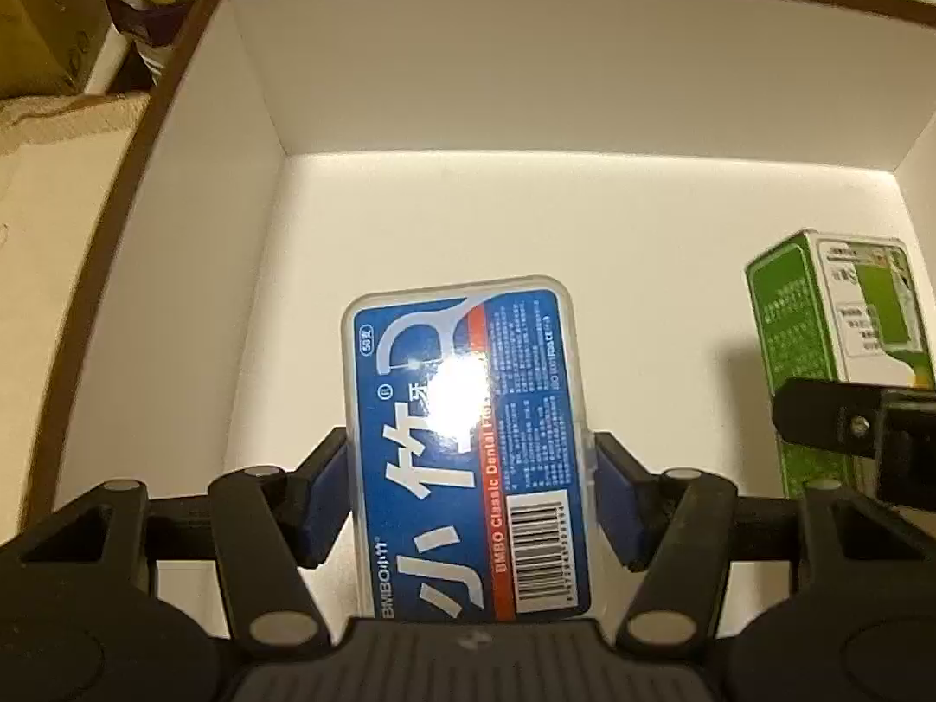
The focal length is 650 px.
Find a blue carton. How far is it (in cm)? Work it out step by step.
Pixel: (464, 404)
Opposite edges: (353, 461), (589, 445)
Apparent size = sqrt((589 - 353)**2 + (461 - 445)**2) = 237 px
Physical size ~ 5.1 cm
Distance from the camera = focal length * physical size / apparent size = 650 * 5.1 / 237 = 14.0 cm
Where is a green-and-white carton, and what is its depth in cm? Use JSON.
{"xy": [835, 303], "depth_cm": 16.7}
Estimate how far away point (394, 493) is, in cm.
13.2
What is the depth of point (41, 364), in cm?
56.8
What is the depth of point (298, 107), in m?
0.28
